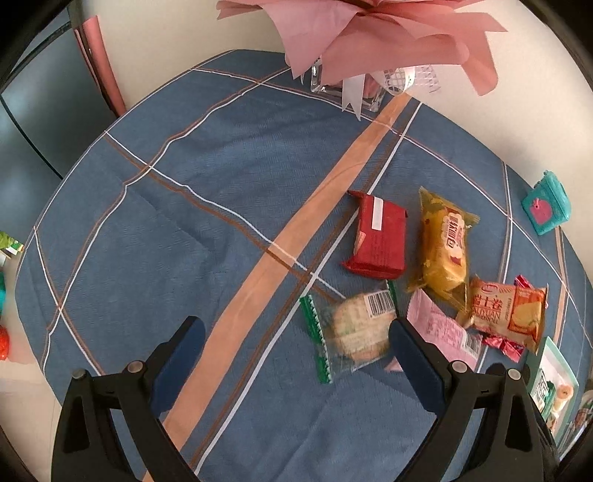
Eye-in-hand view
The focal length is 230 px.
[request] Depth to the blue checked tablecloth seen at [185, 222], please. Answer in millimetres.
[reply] 189
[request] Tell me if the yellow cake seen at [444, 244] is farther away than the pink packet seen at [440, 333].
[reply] yep
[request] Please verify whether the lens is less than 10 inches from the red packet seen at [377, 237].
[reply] yep
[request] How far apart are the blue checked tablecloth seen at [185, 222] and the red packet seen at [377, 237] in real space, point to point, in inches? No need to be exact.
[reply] 7
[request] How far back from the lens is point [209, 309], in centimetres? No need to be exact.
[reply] 16
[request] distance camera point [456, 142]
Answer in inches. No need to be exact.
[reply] 10
